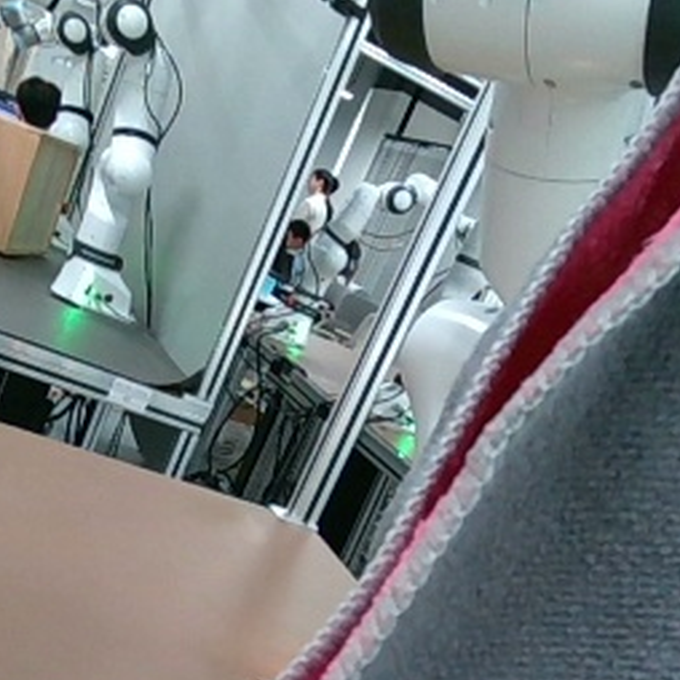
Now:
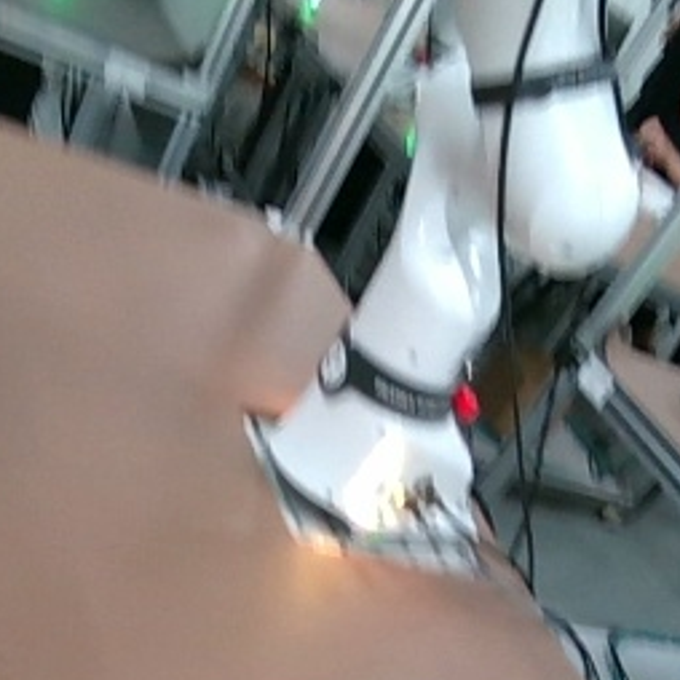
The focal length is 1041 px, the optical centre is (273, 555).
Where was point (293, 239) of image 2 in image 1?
[298, 526]
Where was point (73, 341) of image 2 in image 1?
[83, 611]
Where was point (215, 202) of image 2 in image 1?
[220, 495]
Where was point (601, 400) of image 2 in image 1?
hidden
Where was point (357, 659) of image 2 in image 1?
out of view
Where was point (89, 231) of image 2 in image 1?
[99, 515]
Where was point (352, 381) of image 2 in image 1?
hidden
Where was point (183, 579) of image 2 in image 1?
out of view
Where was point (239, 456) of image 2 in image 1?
out of view
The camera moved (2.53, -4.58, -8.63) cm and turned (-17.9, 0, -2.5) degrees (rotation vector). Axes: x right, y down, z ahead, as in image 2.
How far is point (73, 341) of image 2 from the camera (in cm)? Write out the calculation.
Match in image 1: (83, 611)
Lens distortion: small
Corrected for the turn = (83, 611) rotated by (17.9, 0, 2.5) degrees = (81, 271)
Parallax in y = 271 - 341 = -70 px
Pixels from centre = 271 - 555 = -284 px
Depth = (focal length * move down - pixels from centre * move ahead) / parallax = (1041 * (-4.58) - (-284) * (-8.63)) / (-70) = (-4767.78 - 2450.92) / (-70) = -7218.7 / (-70) = 103.1 cm
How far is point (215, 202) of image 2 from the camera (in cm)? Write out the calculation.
Match in image 1: (220, 495)
Lens distortion: small
Corrected for the turn = (220, 495) rotated by (17.9, 0, 2.5) degrees = (227, 149)
Parallax in y = 149 - 202 = -53 px
Pixels from centre = 149 - 555 = -406 px
Depth = (focal length * move down - pixels from centre * move ahead) / parallax = (1041 * (-4.58) - (-406) * (-8.63)) / (-53) = (-4767.78 - 3503.78) / (-53) = -8271.56 / (-53) = 156.1 cm
